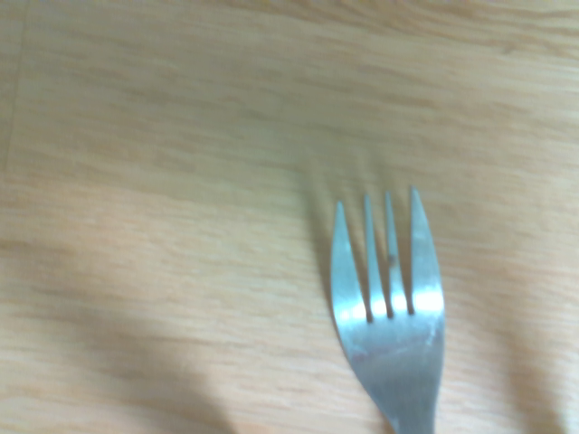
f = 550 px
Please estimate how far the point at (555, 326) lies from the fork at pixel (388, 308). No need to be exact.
45 millimeters
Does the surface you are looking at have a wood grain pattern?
Yes, it does
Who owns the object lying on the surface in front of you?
Can't tell from the photo
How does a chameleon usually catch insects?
It shoots out its long, sticky tongue to grab them.
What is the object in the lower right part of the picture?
A metal fork
